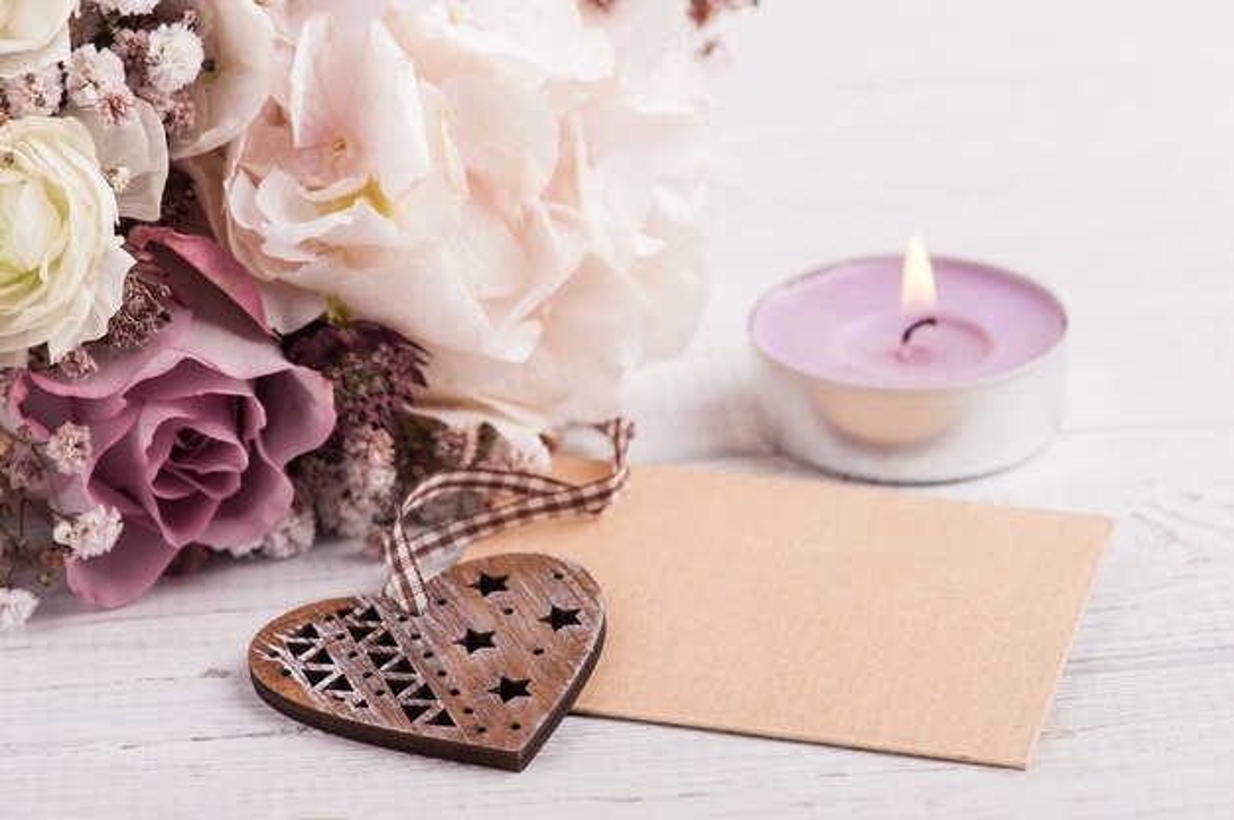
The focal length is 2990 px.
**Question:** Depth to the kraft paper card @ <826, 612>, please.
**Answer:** It's about 13in away.

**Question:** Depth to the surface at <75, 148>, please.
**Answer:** It's about 13in away.

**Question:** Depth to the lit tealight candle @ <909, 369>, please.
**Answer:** It's about 14in away.

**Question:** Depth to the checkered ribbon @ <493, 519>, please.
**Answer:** It's about 14in away.

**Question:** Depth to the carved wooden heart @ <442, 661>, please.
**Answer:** It's about 13in away.

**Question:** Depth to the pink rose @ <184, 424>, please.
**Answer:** It's about 13in away.

